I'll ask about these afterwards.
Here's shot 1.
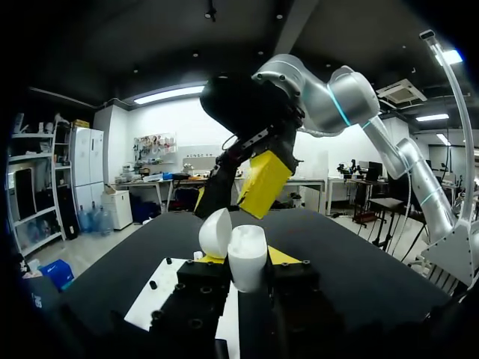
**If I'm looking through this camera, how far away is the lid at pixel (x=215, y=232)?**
About 0.108 meters.

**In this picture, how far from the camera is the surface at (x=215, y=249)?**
About 0.106 meters.

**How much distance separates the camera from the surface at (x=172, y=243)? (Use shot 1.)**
About 0.366 meters.

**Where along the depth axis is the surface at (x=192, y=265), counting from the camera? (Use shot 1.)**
About 0.091 meters.

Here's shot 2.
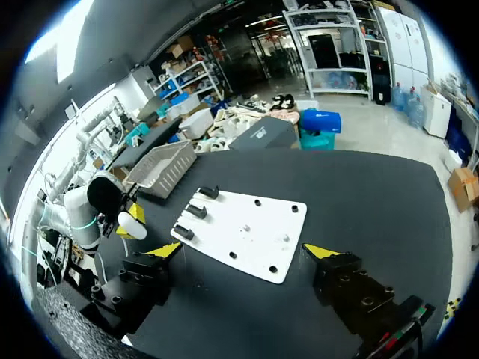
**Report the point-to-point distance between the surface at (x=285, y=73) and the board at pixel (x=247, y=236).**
About 4.340 meters.

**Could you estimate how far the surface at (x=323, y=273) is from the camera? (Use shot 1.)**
About 0.248 meters.

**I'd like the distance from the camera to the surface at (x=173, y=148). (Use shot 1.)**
About 2.903 meters.

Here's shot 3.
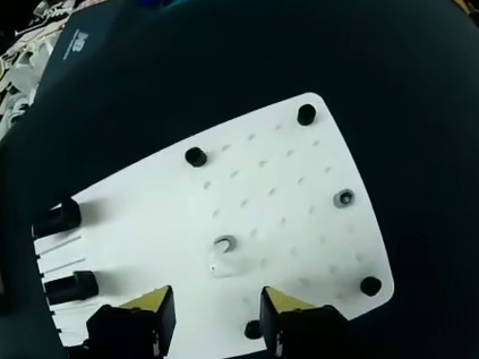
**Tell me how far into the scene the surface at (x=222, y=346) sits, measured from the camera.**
About 0.135 meters.

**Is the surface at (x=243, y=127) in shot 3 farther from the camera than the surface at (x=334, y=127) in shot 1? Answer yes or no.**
No.

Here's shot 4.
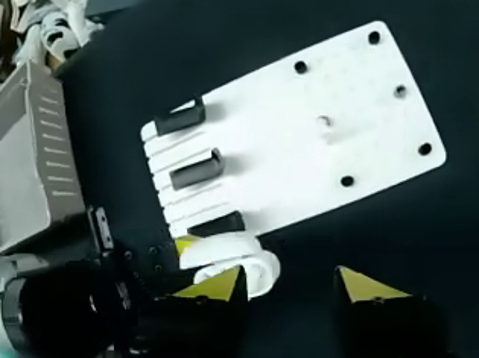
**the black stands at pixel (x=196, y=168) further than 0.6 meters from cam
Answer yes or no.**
No.

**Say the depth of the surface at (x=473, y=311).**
About 0.250 meters.

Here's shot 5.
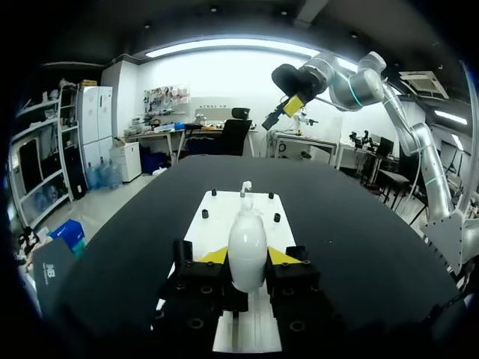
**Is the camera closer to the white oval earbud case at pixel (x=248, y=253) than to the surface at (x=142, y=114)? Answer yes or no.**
Yes.

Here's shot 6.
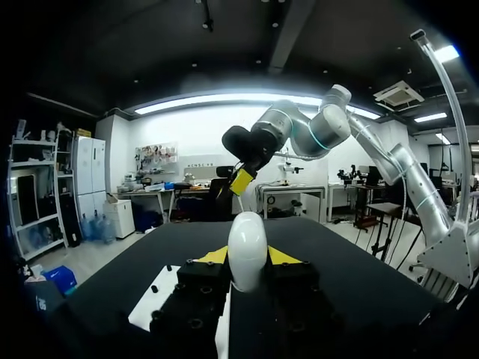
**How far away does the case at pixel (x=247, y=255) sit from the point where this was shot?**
About 0.088 meters.

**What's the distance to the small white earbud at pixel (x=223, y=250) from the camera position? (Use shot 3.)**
About 0.149 meters.

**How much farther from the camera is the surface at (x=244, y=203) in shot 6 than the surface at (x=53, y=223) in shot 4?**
2.803 meters.

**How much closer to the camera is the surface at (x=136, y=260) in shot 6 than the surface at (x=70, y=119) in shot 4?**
0.122 meters.

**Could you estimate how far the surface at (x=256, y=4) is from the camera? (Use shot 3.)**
About 0.203 meters.

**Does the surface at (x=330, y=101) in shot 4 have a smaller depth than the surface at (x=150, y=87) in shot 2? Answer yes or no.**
Yes.

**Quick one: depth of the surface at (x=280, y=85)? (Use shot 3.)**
About 0.177 meters.

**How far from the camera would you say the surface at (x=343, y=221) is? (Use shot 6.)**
About 2.732 meters.

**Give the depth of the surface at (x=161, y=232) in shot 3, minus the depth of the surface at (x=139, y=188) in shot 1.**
-2.565 meters.

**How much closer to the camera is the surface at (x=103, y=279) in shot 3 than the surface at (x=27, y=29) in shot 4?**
0.660 meters.

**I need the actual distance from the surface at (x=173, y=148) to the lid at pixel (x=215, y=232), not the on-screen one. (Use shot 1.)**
About 3.312 meters.

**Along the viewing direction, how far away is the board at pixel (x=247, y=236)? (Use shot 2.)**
About 0.293 meters.

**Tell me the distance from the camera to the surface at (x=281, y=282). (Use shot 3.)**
About 0.140 meters.

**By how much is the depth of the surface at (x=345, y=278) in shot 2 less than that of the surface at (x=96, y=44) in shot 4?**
0.363 meters.

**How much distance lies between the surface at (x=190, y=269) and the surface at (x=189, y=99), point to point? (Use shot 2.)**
About 2.804 meters.

